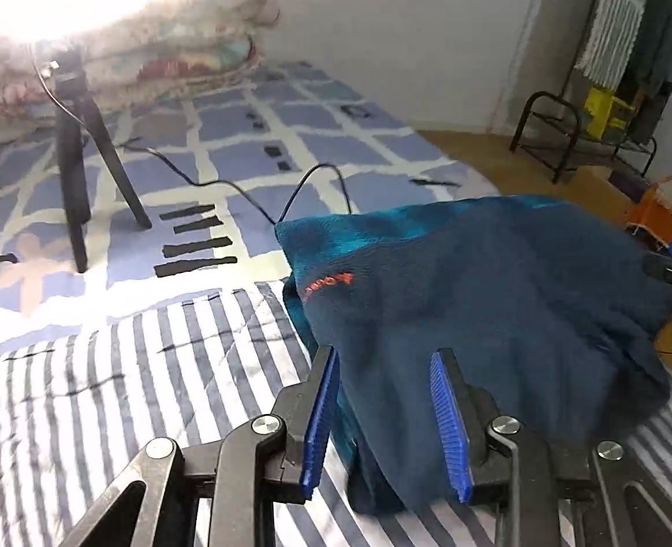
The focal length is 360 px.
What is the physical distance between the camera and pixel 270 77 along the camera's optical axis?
0.902 meters

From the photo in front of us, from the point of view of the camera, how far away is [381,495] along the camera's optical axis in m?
0.150

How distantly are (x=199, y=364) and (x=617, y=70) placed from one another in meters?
2.231

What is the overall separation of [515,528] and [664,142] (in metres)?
3.335

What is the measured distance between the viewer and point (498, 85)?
5.339ft

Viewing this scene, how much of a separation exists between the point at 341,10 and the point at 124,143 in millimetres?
1077

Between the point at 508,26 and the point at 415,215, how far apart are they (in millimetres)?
1863

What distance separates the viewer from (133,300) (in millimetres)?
275

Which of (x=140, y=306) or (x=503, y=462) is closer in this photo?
(x=503, y=462)

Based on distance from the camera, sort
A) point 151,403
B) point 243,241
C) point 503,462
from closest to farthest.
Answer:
point 503,462
point 151,403
point 243,241

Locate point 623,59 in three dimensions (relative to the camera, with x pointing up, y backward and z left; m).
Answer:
(1.191, -1.176, -1.522)

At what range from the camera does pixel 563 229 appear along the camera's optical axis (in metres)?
0.252

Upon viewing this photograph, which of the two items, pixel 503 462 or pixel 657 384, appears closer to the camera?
pixel 503 462

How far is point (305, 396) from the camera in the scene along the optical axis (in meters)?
0.089

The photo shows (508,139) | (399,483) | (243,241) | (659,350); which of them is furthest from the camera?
(508,139)

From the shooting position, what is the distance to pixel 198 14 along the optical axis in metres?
0.557

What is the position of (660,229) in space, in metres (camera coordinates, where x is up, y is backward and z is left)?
(0.186, -1.015, -1.358)

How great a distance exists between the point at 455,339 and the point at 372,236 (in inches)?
3.61

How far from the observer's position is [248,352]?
251 millimetres

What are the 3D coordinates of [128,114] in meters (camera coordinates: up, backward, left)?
(0.331, -0.610, 0.457)

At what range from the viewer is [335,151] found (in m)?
0.550

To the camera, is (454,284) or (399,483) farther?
(454,284)

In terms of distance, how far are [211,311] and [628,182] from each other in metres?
1.888
